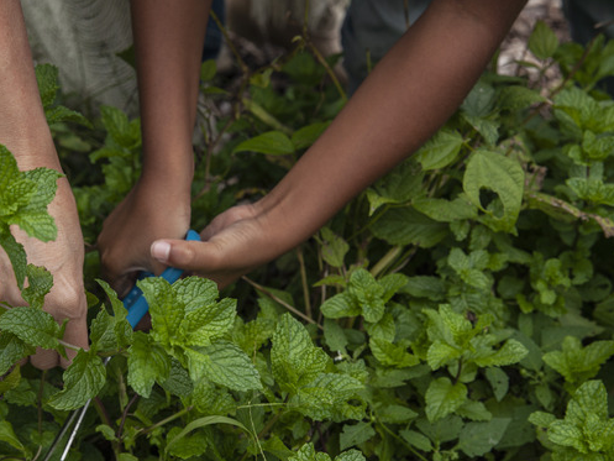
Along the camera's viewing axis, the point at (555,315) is 74 centimeters out.
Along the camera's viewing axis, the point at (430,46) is 69 centimeters out.
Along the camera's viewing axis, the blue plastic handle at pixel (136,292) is 70 centimeters out.
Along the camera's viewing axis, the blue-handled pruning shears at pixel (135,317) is 68 centimeters out.
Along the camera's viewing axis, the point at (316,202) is 73 centimeters out.
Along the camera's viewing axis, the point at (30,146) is 62 centimeters out.
